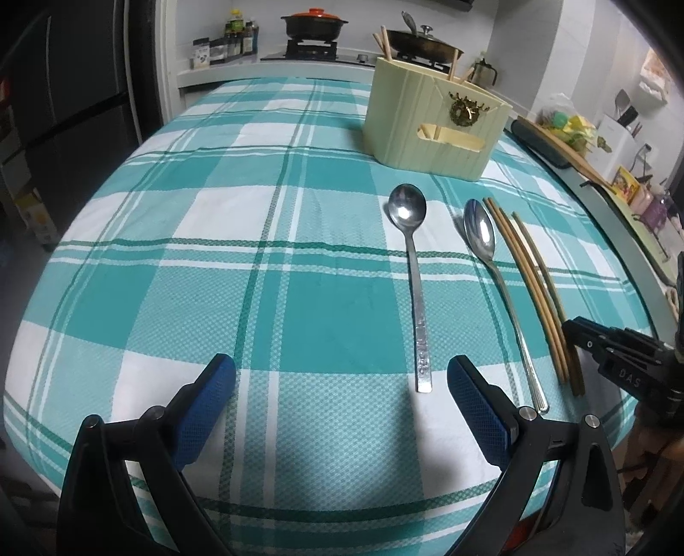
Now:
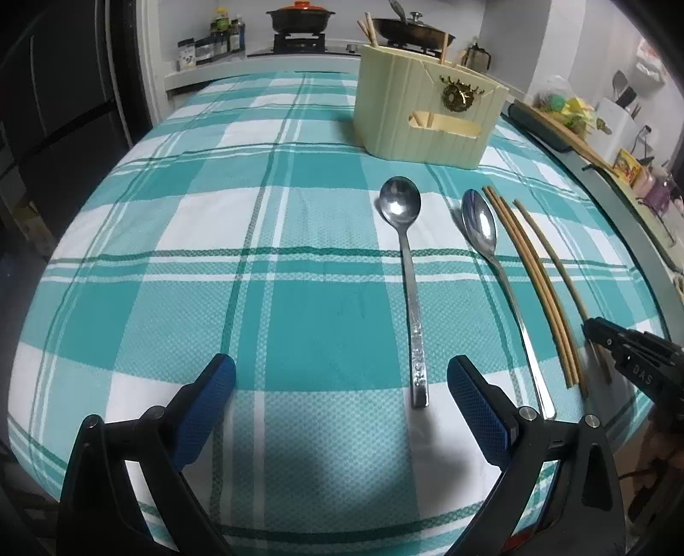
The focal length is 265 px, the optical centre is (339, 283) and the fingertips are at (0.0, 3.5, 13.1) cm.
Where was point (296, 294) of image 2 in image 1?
[310, 285]
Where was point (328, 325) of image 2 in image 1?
[340, 314]
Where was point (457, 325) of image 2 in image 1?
[457, 320]
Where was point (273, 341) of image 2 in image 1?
[289, 326]
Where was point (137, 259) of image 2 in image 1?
[153, 245]
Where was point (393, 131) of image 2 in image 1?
[401, 141]
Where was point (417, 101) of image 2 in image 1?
[425, 114]
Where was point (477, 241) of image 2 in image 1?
[477, 246]
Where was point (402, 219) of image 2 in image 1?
[408, 223]
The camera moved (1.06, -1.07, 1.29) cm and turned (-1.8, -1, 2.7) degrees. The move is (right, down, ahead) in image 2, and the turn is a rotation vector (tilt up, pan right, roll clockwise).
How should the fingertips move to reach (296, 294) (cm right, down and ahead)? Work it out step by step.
Same point in image 1: (310, 285)
Lens distortion: small
Without the rotation = (310, 285) rotated by (1.8, 1, -2.7) degrees = (315, 278)
Shift in x = 315 − 296 = 19 px
Pixels from centre = 315 − 339 = -24 px
Depth = (focal length × move right − pixels from centre × move ahead) ÷ shift = (265 × 1.06 − (-24) × 1.29) ÷ 19 = (280.9 − (-30.96)) ÷ 19 = 311.86 ÷ 19 = 16.4 cm
Right of the camera = (x − centre x) × depth ÷ focal length = (296 − 339) × 16.4 ÷ 265 = -2.7 cm
Down from the camera = (y − centre y) × depth ÷ focal length = (294 − 283) × 16.4 ÷ 265 = 0.7 cm
Offset = (right, down, depth) − fingertips = (-2.7, 0.7, 16.4) − (0.0, 3.5, 13.1) = (-2.7, -2.8, 3.3) cm
Between the fingers? no
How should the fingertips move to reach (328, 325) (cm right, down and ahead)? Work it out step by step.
Same point in image 1: (340, 314)
Lens distortion: small
Without the rotation = (340, 314) rotated by (1.8, 1, -2.7) degrees = (346, 305)
Shift in y = 305 − 325 = -20 px
Pixels from centre = 305 − 283 = 22 px
Depth = (focal length × move down − pixels from centre × move ahead) ÷ shift = (265 × (-1.07) − 22 × 1.29) ÷ (-20) = (-283.55 − 28.38) ÷ (-20) = -311.93 ÷ (-20) = 15.6 cm
Right of the camera = (x − centre x) × depth ÷ focal length = (328 − 339) × 15.6 ÷ 265 = -0.6 cm
Down from the camera = (y − centre y) × depth ÷ focal length = (325 − 283) × 15.6 ÷ 265 = 2.5 cm
Offset = (right, down, depth) − fingertips = (-0.6, 2.5, 15.6) − (0.0, 3.5, 13.1) = (-0.6, -1.0, 2.5) cm
Between the fingers? no
